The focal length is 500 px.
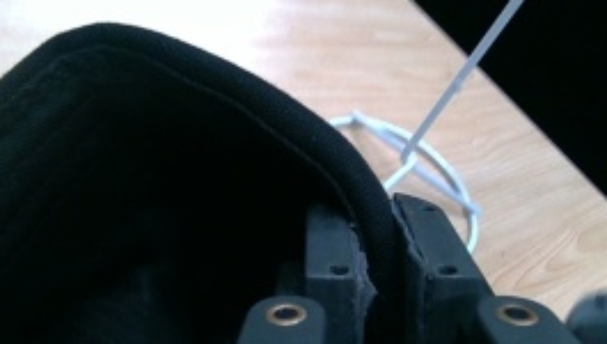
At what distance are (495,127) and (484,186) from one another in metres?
0.11

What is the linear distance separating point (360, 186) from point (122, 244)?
0.11 m

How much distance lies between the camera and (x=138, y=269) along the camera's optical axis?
18.5 centimetres

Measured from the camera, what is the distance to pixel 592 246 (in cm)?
41.2

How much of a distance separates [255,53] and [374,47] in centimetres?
15.3

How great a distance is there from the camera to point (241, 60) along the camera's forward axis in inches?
15.13

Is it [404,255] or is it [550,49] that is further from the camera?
[550,49]

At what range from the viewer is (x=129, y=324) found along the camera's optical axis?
0.596 feet

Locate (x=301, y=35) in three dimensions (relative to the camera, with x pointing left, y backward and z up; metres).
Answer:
(0.001, -0.451, 0.120)

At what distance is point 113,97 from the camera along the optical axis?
0.12 metres

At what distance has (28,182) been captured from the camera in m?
0.11

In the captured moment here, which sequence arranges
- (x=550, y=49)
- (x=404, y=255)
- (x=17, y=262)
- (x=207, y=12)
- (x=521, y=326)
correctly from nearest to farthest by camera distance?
(x=521, y=326) → (x=404, y=255) → (x=17, y=262) → (x=207, y=12) → (x=550, y=49)

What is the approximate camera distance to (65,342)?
17.0 centimetres

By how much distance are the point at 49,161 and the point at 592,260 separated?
0.41 metres

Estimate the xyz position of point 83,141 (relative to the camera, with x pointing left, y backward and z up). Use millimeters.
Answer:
(54, -124, 7)

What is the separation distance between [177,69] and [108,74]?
0.02 metres

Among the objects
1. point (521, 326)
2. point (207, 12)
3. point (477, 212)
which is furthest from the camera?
point (207, 12)

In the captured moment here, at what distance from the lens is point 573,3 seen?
108.9 centimetres

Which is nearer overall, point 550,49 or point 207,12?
point 207,12

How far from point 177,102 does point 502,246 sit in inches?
12.16

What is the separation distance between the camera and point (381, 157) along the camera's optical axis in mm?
372

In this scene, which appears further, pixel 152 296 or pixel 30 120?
pixel 152 296

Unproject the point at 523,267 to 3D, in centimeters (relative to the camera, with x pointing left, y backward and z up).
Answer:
(-16.0, -35.1, -6.9)
